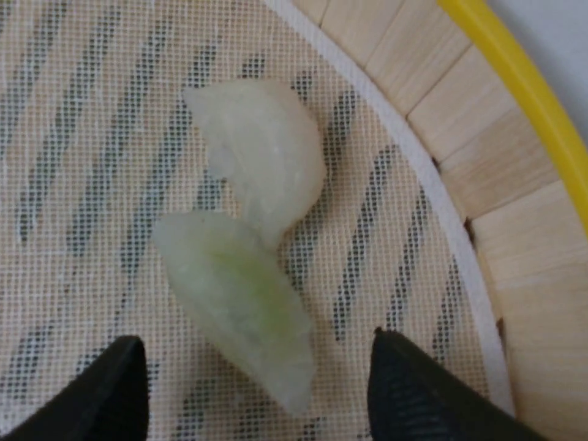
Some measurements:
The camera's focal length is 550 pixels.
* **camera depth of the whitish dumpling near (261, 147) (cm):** 14.2
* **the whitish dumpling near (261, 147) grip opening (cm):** 2.9
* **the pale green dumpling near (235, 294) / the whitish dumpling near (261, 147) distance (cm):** 3.8
